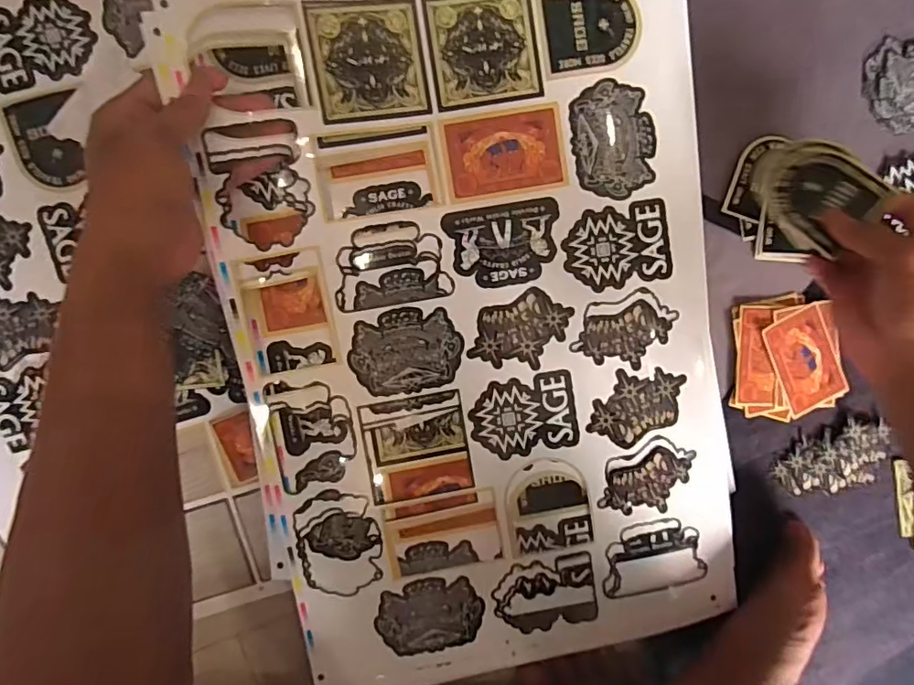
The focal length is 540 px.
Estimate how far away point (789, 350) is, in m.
0.430
